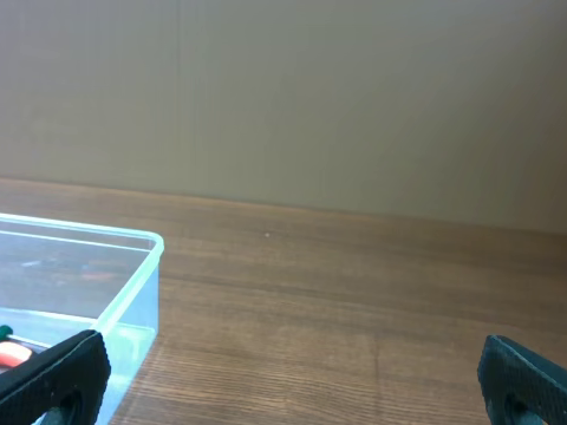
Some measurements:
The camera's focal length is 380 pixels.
Comparing how far the spot at (260, 260) and the spot at (45, 266) are from the camera, the nearer is the spot at (45, 266).
Measured point to point, the spot at (174, 233) and the spot at (260, 260) are 13.2 centimeters apart.
For the spot at (174, 233) versus the spot at (258, 209), closer to the camera is the spot at (174, 233).
From where the picture was taken, the spot at (491, 33) is about 51.6 centimeters away.
Comparing the spot at (238, 217) with the spot at (506, 320), the nearer to the camera is the spot at (506, 320).
